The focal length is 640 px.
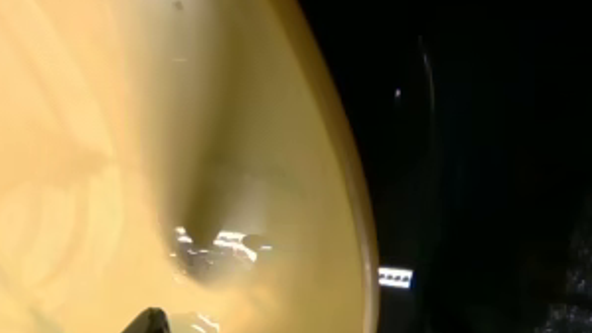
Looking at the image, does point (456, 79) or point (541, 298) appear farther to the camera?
point (541, 298)

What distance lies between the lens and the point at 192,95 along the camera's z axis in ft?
0.272

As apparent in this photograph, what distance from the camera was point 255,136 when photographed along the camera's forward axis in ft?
0.276

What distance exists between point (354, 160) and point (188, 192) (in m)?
0.026

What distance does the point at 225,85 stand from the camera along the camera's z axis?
0.080m

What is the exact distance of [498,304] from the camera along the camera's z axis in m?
0.100

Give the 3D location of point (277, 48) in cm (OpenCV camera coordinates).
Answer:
(-0.2, -1.4, 7.5)

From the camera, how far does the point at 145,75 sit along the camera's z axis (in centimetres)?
8.3

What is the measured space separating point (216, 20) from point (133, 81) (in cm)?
1.6

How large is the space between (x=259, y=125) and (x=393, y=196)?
0.067 feet

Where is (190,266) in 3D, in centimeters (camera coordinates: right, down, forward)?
(-1.7, 1.6, 10.4)

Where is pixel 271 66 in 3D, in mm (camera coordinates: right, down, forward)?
(-3, -12, 77)

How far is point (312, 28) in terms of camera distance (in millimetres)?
73

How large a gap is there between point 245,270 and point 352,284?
1.7 cm

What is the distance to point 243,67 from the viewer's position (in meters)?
0.078

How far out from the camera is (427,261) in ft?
0.311

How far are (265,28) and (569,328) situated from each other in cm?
6.7

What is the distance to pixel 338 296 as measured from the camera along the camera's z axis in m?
0.097

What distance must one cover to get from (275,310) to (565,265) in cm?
4.4
